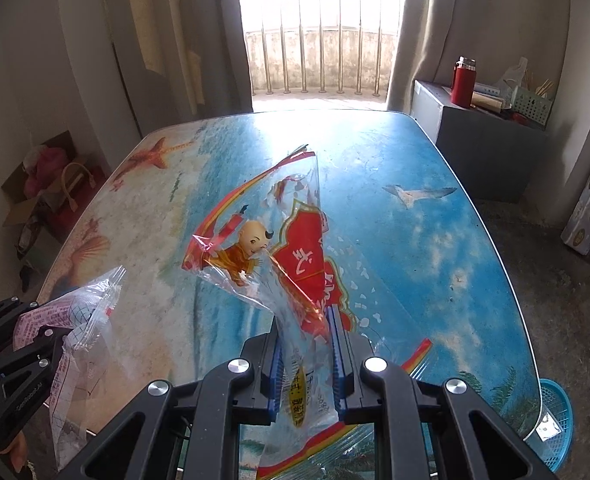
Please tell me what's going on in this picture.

A black gripper is holding a printed plastic bag above a sea-and-sand patterned table, with a railing and curtains in the background and another gripper holding a clear bag at the left.

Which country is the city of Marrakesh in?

Morocco

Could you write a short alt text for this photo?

Black gripper jaws hold a clear plastic bag with a cartoon design over a beach-themed table.

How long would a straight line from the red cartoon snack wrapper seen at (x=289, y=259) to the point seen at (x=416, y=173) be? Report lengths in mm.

about 303 mm

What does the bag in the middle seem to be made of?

Thin clear plastic

